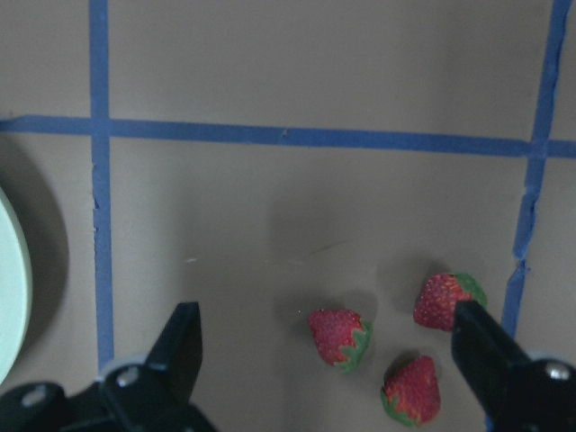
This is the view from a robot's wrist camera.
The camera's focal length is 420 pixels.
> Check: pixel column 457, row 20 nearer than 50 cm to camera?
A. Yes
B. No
A
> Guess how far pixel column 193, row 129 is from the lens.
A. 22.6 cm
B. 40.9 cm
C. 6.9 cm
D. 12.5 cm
A
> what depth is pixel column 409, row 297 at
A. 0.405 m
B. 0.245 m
B
